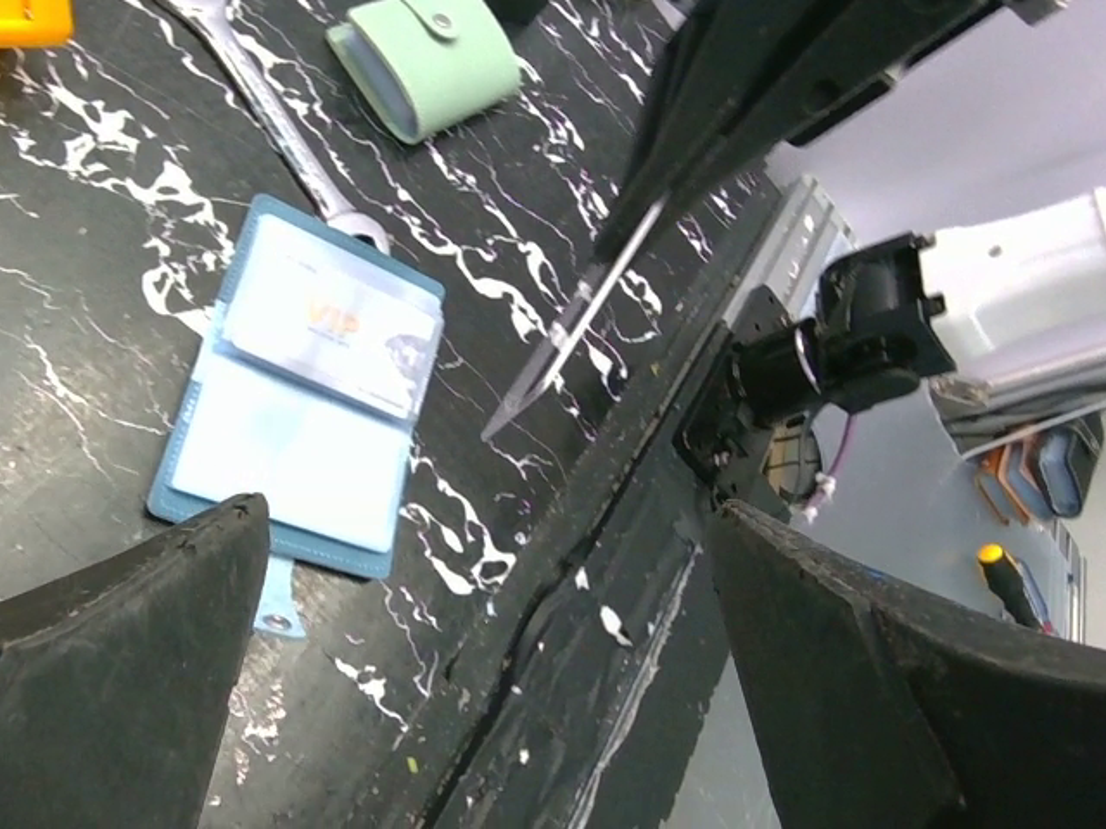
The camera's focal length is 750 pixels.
### Say the chrome open-ended wrench located at (280, 125) is blown rightward. Does it drift toward the middle or the edge of the image?
The middle

### Does the left half of the photo contain more or less of the chrome open-ended wrench located at (280, 125) than the right half?
More

### In a Cartesian frame with y pointing up over the image, would subtracting the y of the white credit card located at (330, 318) from the y of the chrome open-ended wrench located at (280, 125) give a positive or negative number?
Positive

### Treated as a south-up map, would the chrome open-ended wrench located at (280, 125) lie to the south of the white credit card located at (330, 318)?
Yes

